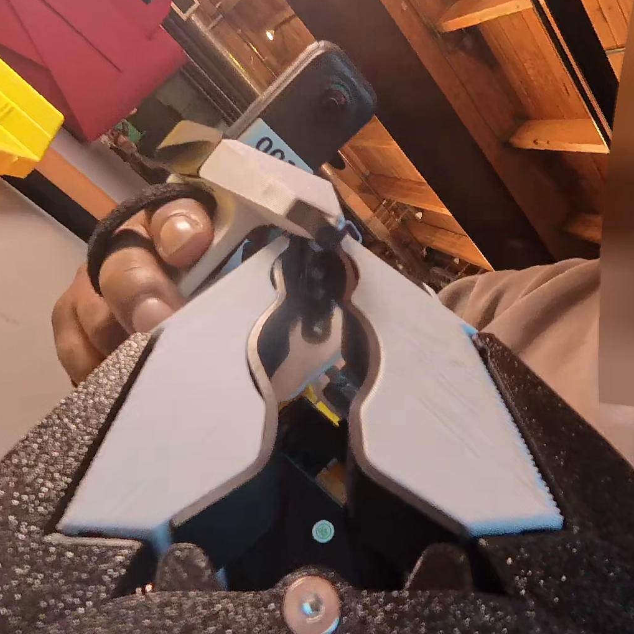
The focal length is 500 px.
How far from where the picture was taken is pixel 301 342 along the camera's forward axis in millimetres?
158

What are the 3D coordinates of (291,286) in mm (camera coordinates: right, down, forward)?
(-6, -8, 121)

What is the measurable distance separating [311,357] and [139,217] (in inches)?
2.85

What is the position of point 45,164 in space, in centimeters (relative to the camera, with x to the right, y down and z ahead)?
(-31.3, -17.9, 57.9)

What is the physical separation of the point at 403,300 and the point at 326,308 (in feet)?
0.13

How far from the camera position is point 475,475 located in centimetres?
7.1

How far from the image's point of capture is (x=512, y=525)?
65mm

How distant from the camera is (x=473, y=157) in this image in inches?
175.92

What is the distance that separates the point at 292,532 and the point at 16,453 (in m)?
0.11

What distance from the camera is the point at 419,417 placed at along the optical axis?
3.14 inches

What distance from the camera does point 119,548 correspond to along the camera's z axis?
64mm

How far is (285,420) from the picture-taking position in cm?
18.1

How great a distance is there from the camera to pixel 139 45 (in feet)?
2.98

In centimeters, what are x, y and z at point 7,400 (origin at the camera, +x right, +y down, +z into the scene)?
(-15.2, 4.0, 25.3)

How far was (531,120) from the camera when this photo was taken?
435.2 cm

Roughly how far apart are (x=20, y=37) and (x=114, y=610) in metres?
1.04
